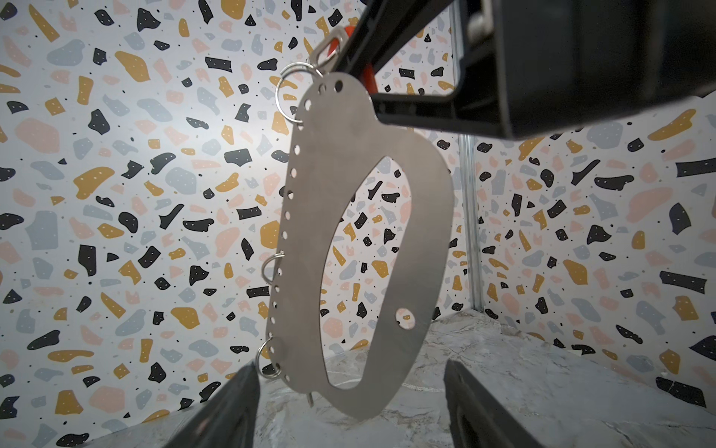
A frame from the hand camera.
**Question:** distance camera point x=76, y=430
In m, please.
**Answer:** 0.479 m.

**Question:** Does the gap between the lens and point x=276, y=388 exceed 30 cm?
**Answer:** Yes.

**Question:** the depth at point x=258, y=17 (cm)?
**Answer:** 62.0 cm.

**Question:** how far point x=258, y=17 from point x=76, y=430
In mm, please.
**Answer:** 932 mm.

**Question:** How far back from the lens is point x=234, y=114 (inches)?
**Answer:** 23.6 in.

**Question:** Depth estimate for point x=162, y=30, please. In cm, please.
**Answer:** 54.5 cm.

